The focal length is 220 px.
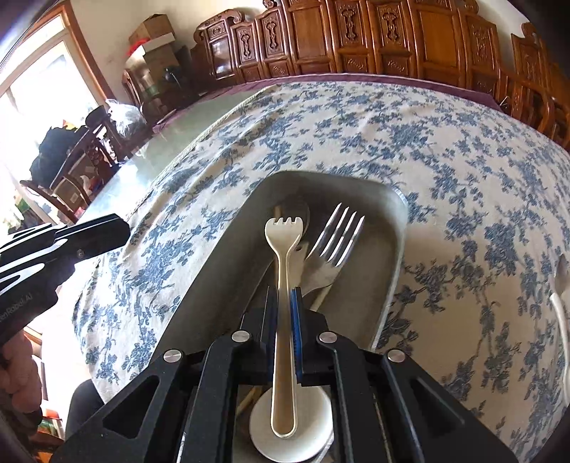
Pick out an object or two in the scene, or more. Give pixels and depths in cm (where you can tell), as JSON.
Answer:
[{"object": "metal tray", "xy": [228, 263], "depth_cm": 16.9}, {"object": "metal fork", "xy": [337, 238], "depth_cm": 16.0}, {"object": "white round disc", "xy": [313, 437]}, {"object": "white plastic fork", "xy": [283, 246], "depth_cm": 15.2}, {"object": "metal spoon", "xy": [300, 210], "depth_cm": 19.5}]

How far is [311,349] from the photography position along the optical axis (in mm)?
76

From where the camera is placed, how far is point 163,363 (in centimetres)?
6.1

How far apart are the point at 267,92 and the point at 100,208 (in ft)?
1.85

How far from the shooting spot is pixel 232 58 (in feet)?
3.70

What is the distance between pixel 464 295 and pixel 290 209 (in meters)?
0.17

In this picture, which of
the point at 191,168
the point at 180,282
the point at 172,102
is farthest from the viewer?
the point at 172,102

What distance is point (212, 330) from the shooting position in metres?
0.16

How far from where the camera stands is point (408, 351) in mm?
124

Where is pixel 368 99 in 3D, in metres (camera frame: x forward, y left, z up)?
(0.361, -0.176, 0.292)

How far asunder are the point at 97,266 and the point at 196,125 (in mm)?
452

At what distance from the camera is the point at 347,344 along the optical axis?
0.246ft

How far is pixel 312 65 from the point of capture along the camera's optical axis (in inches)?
37.56

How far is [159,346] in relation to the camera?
118mm

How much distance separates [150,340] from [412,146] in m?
0.40

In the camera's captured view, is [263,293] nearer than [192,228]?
Yes

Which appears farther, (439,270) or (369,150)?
(369,150)

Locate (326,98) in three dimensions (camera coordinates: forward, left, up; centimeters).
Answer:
(40.3, -9.3, 31.1)
